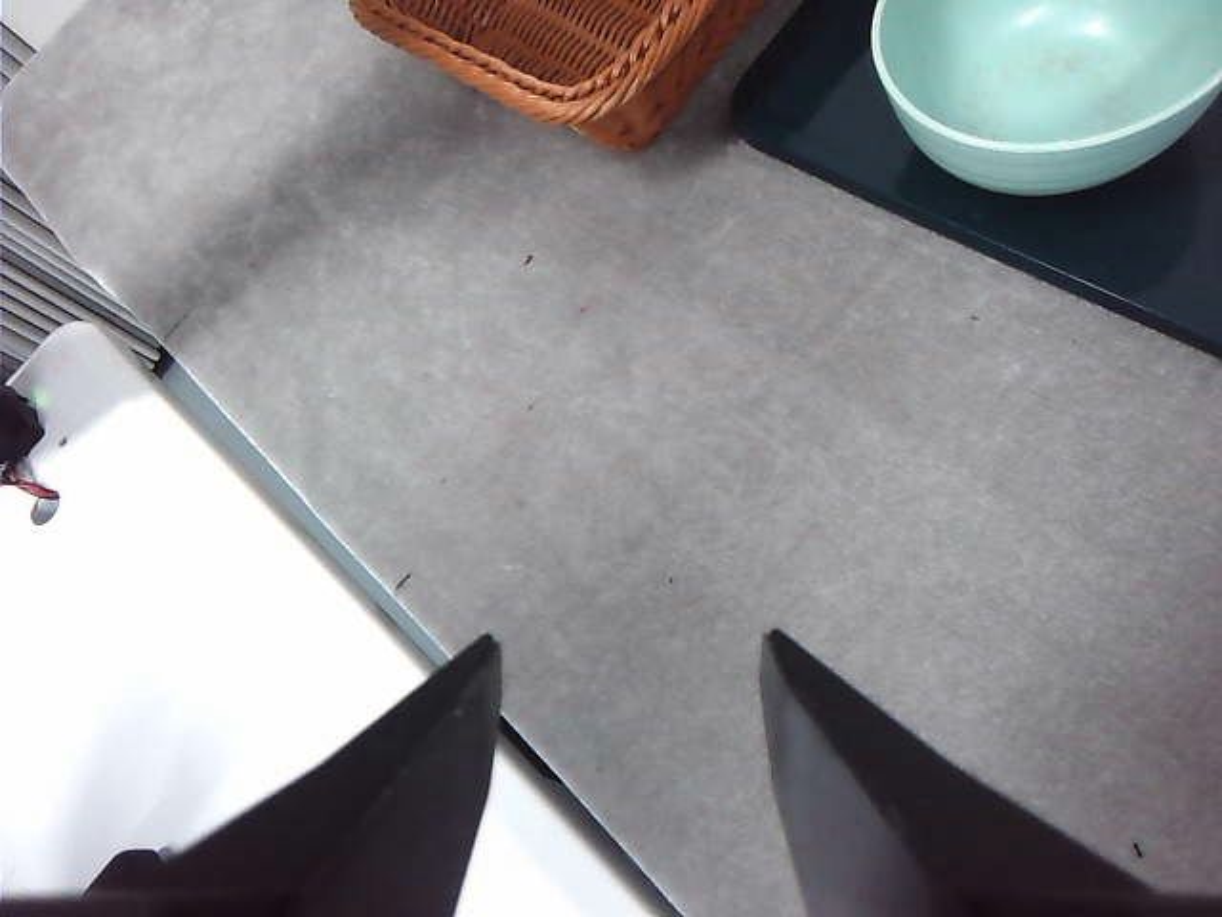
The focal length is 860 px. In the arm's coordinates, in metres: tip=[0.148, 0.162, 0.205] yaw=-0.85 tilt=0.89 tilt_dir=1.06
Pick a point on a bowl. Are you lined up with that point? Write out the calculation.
Bowl: at (1041, 86)
Going straight down, the gripper lands at: (842, 783)
Gap right in the image: about 0.105 m
Gap up in the image: about 0.251 m
Image right, in the arm's axes = (cos(yaw), sin(yaw)) = (cos(-0.85), sin(-0.85)) = (0.660, -0.751)
Image up, in the arm's axes = (-sin(yaw), cos(yaw)) = (0.751, 0.660)
Move = gap right * image right + gap up * image up = 0.105 * (0.660, -0.751) + 0.251 * (0.751, 0.660) = (0.258, 0.087) m
New position = tip + move = (0.148, 0.162) + (0.258, 0.087) = (0.406, 0.249) m
Length of the move = sqrt(0.258^2 + 0.087^2) = 0.272 m
Lined up (within 0.02 m)? 0.272 >= 0.02, so no
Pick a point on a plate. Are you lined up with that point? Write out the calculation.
Plate: at (1146, 220)
Going straight down, the gripper lands at: (842, 783)
Gap right in the image: about 0.128 m
Gap up in the image: about 0.185 m
Image right, in the arm's axes = (cos(yaw), sin(yaw)) = (cos(-0.85), sin(-0.85)) = (0.660, -0.751)
Image up, in the arm's axes = (-sin(yaw), cos(yaw)) = (0.751, 0.660)
Move = gap right * image right + gap up * image up = 0.128 * (0.660, -0.751) + 0.185 * (0.751, 0.660) = (0.223, 0.026) m
New position = tip + move = (0.148, 0.162) + (0.223, 0.026) = (0.371, 0.188) m
Length of the move = sqrt(0.223^2 + 0.026^2) = 0.225 m
Lined up (within 0.02 m)? 0.225 >= 0.02, so no
